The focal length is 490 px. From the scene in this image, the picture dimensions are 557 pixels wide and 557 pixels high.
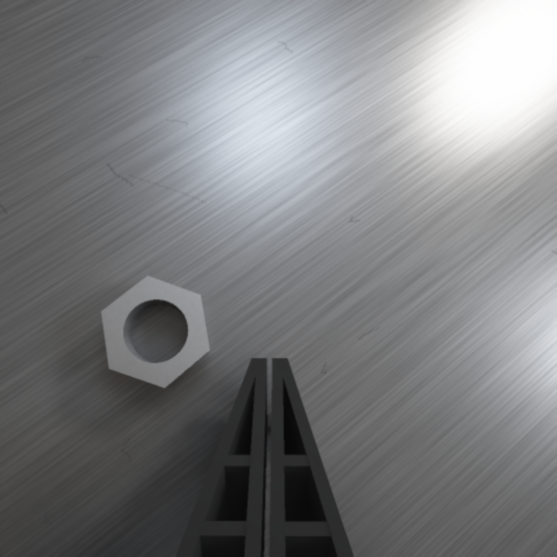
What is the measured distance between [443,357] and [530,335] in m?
0.024

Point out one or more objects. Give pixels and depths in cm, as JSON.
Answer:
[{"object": "nut", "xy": [126, 316], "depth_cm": 9.5}]

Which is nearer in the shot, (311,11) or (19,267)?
(19,267)

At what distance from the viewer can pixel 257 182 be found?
114 millimetres

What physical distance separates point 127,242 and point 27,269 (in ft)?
0.070

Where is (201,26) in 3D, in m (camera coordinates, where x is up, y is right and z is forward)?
(0.061, -0.019, 0.119)

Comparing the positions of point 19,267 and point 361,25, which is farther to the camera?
point 361,25

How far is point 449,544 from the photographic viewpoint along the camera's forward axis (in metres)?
0.107

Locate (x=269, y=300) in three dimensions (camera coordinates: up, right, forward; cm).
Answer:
(-0.5, -0.2, 11.0)

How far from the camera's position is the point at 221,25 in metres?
0.119

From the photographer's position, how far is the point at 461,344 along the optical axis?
0.115 metres

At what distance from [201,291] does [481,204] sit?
73mm

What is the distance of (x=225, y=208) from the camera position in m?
0.112

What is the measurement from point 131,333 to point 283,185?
4.8 centimetres

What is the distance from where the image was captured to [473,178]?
4.85 inches

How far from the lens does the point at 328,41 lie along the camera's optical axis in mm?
123

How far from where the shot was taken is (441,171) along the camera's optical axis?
122mm
